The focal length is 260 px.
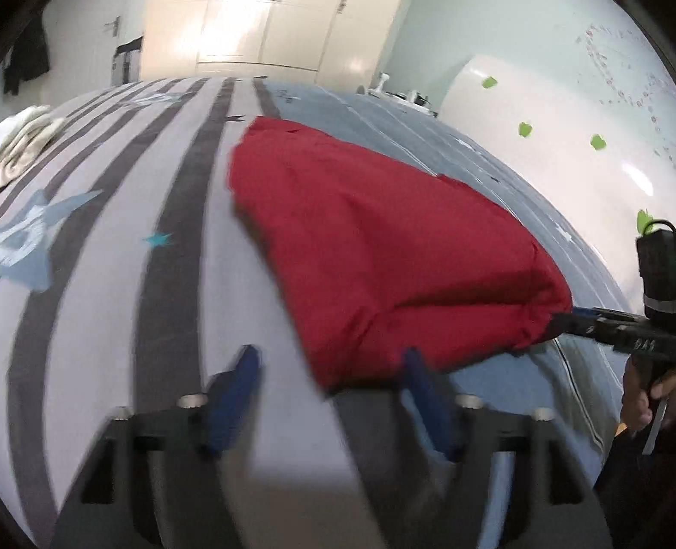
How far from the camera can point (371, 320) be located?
12.2 cm

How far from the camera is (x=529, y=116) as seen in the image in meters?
0.733

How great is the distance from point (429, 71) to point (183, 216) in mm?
1996

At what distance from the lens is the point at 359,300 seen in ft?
0.413

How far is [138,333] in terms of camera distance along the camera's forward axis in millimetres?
120

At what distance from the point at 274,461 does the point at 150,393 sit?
7.3 cm

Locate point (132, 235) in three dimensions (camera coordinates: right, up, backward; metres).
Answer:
(-0.169, 0.033, -0.166)

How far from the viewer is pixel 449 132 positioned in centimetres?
91.6

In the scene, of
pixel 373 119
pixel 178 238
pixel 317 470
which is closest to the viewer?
pixel 317 470

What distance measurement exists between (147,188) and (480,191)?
56.4 cm

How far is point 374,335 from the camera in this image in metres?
0.119

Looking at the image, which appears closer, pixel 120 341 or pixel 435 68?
pixel 120 341

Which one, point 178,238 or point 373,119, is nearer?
point 178,238

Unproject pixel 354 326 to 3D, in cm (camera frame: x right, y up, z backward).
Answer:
(0.7, -2.4, -11.7)

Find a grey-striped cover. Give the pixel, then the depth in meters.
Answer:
(175, 211), 0.198 meters

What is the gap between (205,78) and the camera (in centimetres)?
76.6

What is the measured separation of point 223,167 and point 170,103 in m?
0.453

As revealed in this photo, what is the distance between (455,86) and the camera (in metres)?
1.091

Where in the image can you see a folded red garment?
(373, 237)
